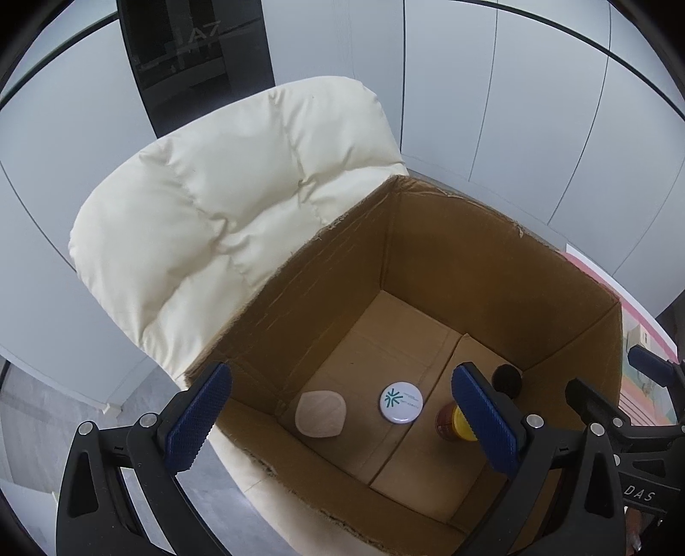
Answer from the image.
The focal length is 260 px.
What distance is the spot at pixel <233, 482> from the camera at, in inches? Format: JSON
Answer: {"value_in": 23.1}
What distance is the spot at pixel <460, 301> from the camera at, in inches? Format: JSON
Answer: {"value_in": 13.1}
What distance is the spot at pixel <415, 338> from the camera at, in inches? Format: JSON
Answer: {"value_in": 15.0}
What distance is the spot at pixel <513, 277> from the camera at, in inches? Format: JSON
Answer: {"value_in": 9.7}
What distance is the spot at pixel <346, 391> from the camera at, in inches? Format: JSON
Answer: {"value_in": 13.5}
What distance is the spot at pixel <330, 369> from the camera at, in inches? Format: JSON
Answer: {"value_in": 14.3}
